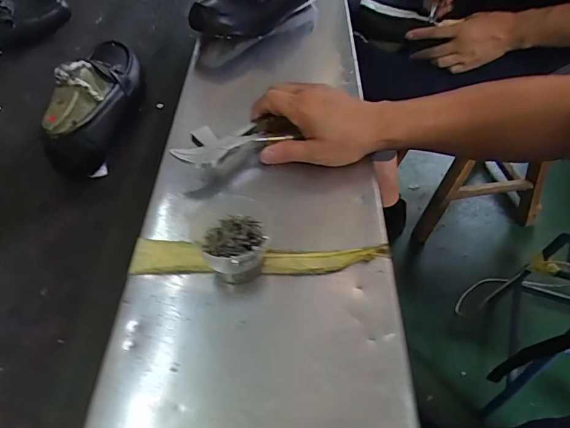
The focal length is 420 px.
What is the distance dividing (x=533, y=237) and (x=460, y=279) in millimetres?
301

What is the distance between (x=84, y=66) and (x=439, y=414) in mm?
956

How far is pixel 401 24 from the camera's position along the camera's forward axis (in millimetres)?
824

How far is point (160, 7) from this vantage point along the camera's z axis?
2.391 ft

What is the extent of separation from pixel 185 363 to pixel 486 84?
400 mm

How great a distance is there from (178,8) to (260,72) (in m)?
0.219

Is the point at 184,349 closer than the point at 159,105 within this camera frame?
Yes

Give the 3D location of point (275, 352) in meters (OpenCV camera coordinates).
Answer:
(-0.007, 0.103, 0.313)

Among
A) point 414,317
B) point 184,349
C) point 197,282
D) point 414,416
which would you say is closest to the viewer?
point 414,416

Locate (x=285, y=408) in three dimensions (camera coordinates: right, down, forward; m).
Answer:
(0.000, 0.134, 0.289)

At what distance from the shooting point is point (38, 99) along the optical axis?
56.1 cm

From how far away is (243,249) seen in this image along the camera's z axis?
33.9 centimetres

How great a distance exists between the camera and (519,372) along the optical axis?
0.806 m

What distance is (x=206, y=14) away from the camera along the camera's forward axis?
0.554 metres

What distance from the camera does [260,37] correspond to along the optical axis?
60.4 cm

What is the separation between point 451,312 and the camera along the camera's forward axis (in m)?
1.141

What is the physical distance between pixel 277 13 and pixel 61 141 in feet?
1.164

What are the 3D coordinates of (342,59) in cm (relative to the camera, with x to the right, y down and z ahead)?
(8.0, -21.5, 58.1)

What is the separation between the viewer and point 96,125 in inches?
18.49

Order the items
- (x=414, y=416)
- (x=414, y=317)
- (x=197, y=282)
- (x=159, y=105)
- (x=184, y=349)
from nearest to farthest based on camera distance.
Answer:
1. (x=414, y=416)
2. (x=184, y=349)
3. (x=197, y=282)
4. (x=159, y=105)
5. (x=414, y=317)

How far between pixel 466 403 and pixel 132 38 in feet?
3.273

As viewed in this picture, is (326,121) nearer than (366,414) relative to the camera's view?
No

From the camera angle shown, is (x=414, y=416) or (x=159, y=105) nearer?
(x=414, y=416)
